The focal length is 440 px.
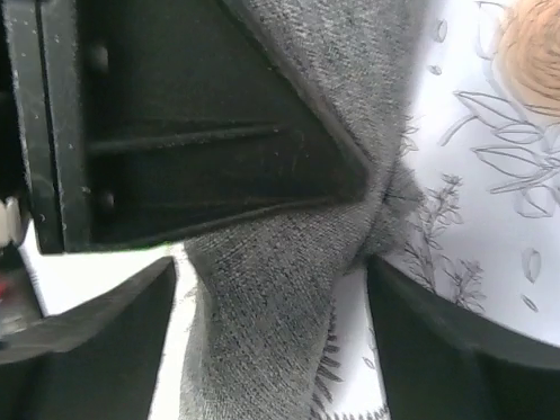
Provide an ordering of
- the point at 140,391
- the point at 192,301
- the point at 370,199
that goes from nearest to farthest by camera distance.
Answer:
the point at 140,391 → the point at 370,199 → the point at 192,301

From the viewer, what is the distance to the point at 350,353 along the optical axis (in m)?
0.164

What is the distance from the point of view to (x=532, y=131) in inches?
4.71

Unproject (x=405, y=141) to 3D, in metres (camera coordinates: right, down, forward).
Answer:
(0.040, -0.022, 0.141)

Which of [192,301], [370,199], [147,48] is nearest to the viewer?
[147,48]

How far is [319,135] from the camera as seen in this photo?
11.5 cm

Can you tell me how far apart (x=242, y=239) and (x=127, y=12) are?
2.52 inches

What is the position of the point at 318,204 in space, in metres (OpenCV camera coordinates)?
(0.011, -0.002, 0.125)

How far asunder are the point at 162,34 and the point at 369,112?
2.38 inches

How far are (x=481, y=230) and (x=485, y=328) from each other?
51 millimetres

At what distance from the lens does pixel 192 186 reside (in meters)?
0.105

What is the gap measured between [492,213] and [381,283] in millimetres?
38

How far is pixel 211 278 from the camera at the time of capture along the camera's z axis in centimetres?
12.7

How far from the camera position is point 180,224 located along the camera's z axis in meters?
0.102

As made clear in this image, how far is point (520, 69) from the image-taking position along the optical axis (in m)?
0.119

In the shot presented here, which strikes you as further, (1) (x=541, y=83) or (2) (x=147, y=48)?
(1) (x=541, y=83)

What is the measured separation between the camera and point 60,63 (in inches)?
2.93

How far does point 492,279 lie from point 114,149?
110 mm

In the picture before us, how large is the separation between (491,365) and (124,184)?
0.078 m

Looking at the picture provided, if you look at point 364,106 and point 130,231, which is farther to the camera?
point 364,106

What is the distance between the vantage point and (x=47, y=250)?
88 mm

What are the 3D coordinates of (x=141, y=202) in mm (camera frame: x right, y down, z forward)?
(-31, -2, 100)

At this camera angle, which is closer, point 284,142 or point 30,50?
point 30,50
